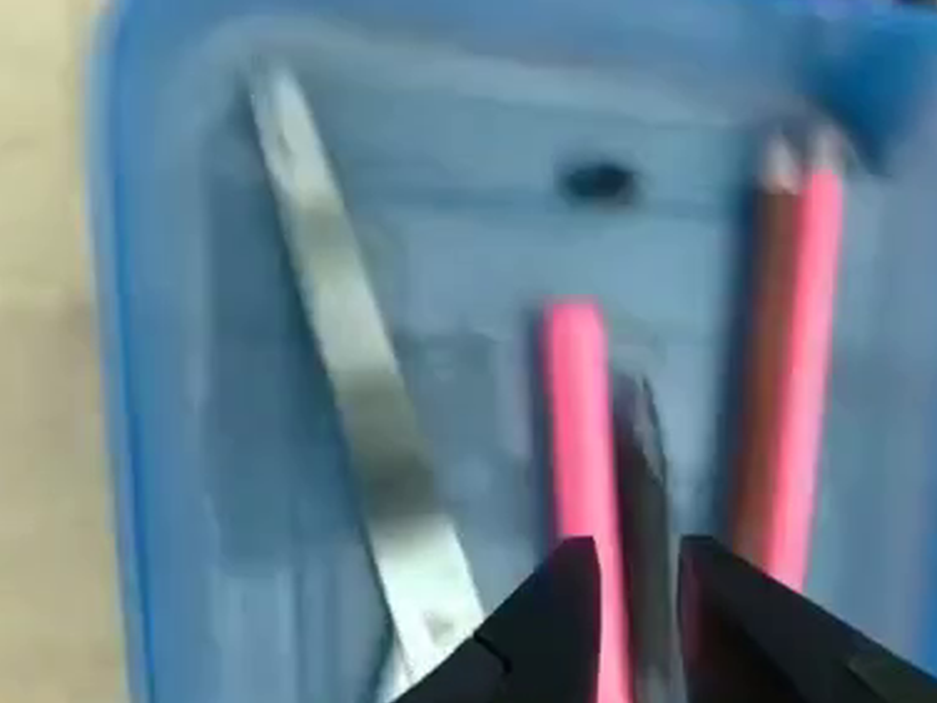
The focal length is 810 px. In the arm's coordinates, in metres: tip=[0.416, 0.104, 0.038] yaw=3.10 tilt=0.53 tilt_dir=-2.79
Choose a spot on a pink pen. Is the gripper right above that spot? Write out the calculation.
Pink pen: at (576, 387)
Where the gripper would land: (524, 505)
Gap right in the picture ≈ 0.007 m
Gap up in the picture ≈ 0.020 m
Picture right, in the arm's axes = (cos(yaw), sin(yaw)) = (cos(3.10), sin(3.10)) = (-0.999, 0.042)
Picture up, in the arm's axes = (-sin(yaw), cos(yaw)) = (-0.042, -0.999)
Move = gap right * picture right + gap up * picture up = 0.007 * (-0.999, 0.042) + 0.020 * (-0.042, -0.999) = (-0.008, -0.020) m
Target = tip + move = (0.416, 0.104) + (-0.008, -0.020) = (0.408, 0.084) m
Length of the move = sqrt((-0.008)^2 + (-0.020)^2) = 0.022 m
Lined up (within 0.02 m)? 0.022 >= 0.02, so no
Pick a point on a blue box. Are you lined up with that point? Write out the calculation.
Blue box: at (168, 350)
Where the gripper would land: (524, 505)
Gap right in the picture ≈ -0.054 m
Gap up in the picture ≈ 0.028 m
Picture right, in the arm's axes = (cos(yaw), sin(yaw)) = (cos(3.10), sin(3.10)) = (-0.999, 0.042)
Picture up, in the arm's axes = (-sin(yaw), cos(yaw)) = (-0.042, -0.999)
Move = gap right * picture right + gap up * picture up = -0.054 * (-0.999, 0.042) + 0.028 * (-0.042, -0.999) = (0.053, -0.030) m
Target = tip + move = (0.416, 0.104) + (0.053, -0.030) = (0.469, 0.074) m
Length of the move = sqrt(0.053^2 + (-0.030)^2) = 0.061 m
Lined up (within 0.02 m)? 0.061 >= 0.02, so no
